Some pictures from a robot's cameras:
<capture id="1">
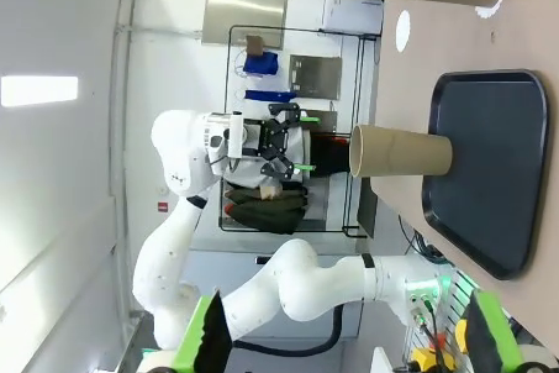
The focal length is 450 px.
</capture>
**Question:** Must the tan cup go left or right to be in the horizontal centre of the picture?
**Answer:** left

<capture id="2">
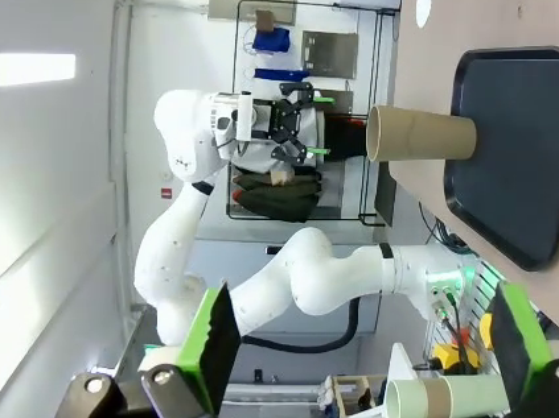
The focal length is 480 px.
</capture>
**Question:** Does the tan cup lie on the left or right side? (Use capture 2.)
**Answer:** right

